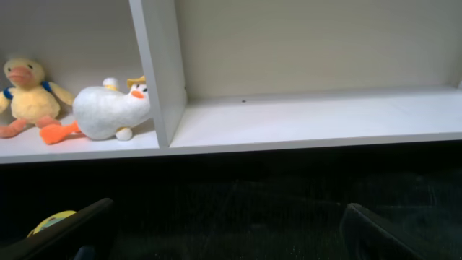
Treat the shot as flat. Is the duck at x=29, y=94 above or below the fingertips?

above

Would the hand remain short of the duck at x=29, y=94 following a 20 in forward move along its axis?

no

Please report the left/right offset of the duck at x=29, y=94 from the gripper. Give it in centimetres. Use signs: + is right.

-33.0

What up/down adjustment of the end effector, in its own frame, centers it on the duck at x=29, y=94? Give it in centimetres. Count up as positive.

-5.2

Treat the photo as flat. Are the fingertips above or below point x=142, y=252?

above

